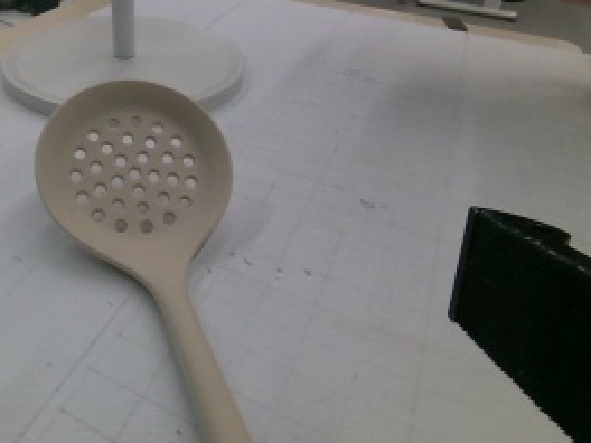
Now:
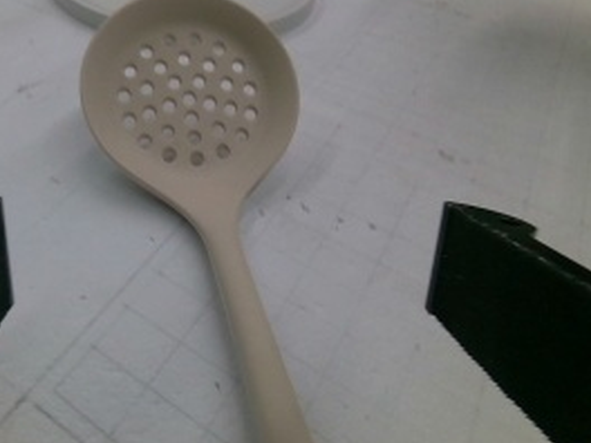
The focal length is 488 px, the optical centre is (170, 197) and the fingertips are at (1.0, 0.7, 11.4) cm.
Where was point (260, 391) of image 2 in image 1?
[217, 433]
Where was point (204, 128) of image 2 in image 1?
[151, 199]
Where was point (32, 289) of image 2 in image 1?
[1, 362]
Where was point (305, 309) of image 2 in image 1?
[253, 354]
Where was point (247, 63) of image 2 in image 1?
[184, 138]
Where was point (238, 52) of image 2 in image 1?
[175, 129]
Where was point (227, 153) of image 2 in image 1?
[173, 219]
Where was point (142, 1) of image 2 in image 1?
[87, 91]
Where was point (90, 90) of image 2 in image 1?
[45, 173]
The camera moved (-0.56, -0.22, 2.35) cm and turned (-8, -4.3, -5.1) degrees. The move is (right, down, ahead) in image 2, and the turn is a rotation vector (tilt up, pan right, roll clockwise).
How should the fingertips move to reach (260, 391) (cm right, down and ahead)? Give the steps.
Same point in image 1: (217, 433)
Lens distortion: small
With the camera's turn undone = (217, 433) rotated by (8, 4.3, 5.1) degrees = (233, 360)
Shift in y = 360 - 391 = -31 px
Pixels from centre = 360 - 197 = 163 px
Depth = (focal length · move down - pixels from centre · move ahead) / shift = (488 · (-0.22) - 163 · 2.35) / (-31) = (-107.36 - 383.05) / (-31) = -490.41 / (-31) = 15.8 cm
Right of the camera = (x - centre x) · depth / focal length = (260 - 170) · 15.8 / 488 = 2.9 cm
Down from the camera = (y - centre y) · depth / focal length = (391 - 197) · 15.8 / 488 = 6.3 cm
From the fingertips = (right, down, depth) - fingertips = (2.9, 6.3, 15.8) - (1.0, 0.7, 11.4) = (1.9, 5.6, 4.4) cm
Between the fingers? no
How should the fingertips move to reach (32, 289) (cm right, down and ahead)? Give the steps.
Same point in image 1: (1, 362)
Lens distortion: small
With the camera's turn undone = (1, 362) rotated by (8, 4.3, 5.1) degrees = (36, 273)
Shift in y = 273 - 289 = -16 px
Pixels from centre = 273 - 197 = 76 px
Depth = (focal length · move down - pixels from centre · move ahead) / shift = (488 · (-0.22) - 76 · 2.35) / (-16) = (-107.36 - 178.6) / (-16) = -285.96 / (-16) = 17.9 cm
Right of the camera = (x - centre x) · depth / focal length = (32 - 170) · 17.9 / 488 = -5.1 cm
Down from the camera = (y - centre y) · depth / focal length = (289 - 197) · 17.9 / 488 = 3.4 cm
From the fingertips = (right, down, depth) - fingertips = (-5.1, 3.4, 17.9) - (1.0, 0.7, 11.4) = (-6.1, 2.7, 6.5) cm
Between the fingers? no
